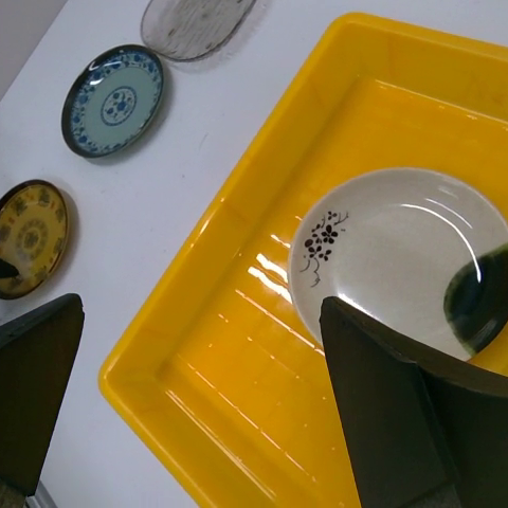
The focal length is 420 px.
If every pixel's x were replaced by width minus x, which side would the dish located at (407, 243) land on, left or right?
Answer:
left
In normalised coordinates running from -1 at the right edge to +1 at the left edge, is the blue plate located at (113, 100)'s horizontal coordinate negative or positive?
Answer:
positive
